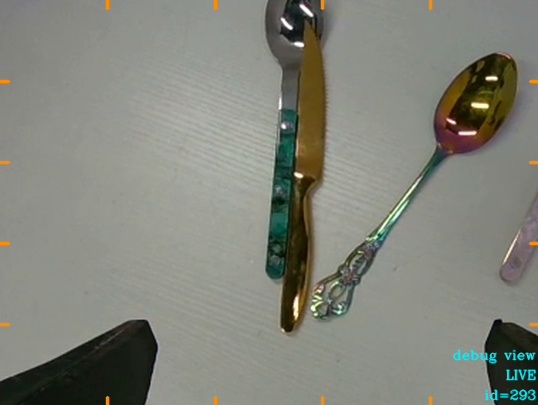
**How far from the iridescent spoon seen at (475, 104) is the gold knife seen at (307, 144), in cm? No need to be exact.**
11 cm

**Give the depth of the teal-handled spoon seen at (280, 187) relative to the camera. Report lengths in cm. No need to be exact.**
38 cm

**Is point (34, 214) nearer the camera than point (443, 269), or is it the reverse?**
point (443, 269)

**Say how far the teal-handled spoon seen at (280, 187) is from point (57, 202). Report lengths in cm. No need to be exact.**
17 cm

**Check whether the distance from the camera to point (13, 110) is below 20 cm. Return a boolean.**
false

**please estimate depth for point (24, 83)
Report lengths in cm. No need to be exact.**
45 cm

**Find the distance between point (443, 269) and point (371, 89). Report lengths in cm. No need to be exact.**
13 cm

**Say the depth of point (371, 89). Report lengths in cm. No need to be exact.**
39 cm

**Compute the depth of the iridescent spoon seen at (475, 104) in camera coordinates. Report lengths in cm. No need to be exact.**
35 cm

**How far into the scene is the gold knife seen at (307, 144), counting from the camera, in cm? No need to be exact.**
38 cm

